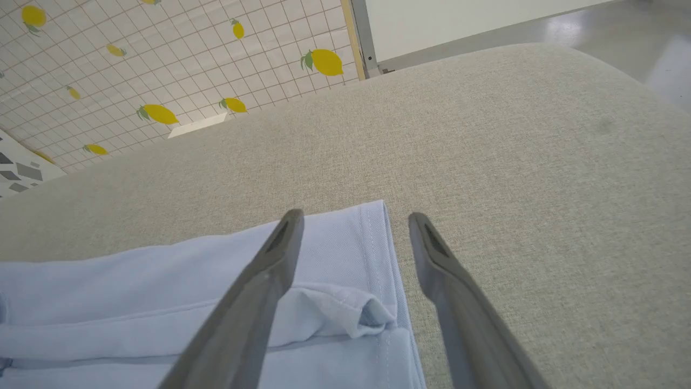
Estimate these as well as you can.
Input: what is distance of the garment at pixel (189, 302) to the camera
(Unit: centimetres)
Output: The garment at pixel (189, 302) sits about 18.3 cm away.
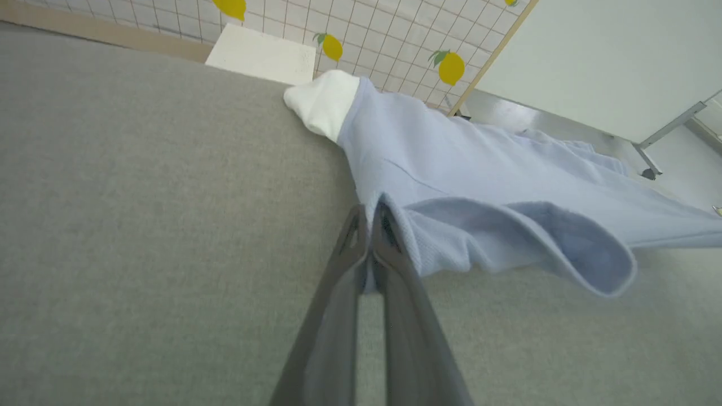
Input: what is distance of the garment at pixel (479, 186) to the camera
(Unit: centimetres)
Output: The garment at pixel (479, 186) sits about 22.7 cm away.
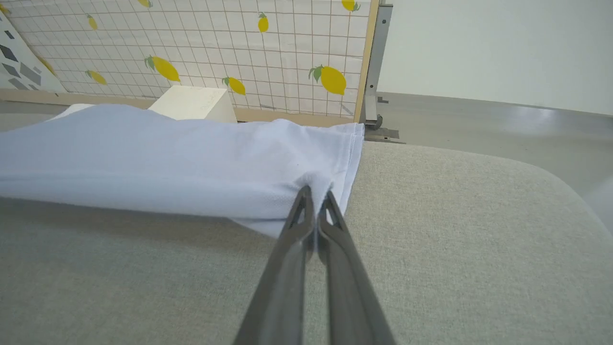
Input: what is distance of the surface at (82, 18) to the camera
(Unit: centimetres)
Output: The surface at (82, 18) sits about 72.6 cm away.
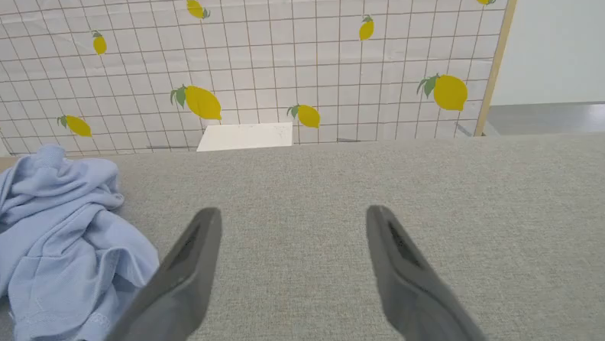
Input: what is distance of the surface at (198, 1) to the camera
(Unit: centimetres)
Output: The surface at (198, 1) sits about 77.3 cm away.
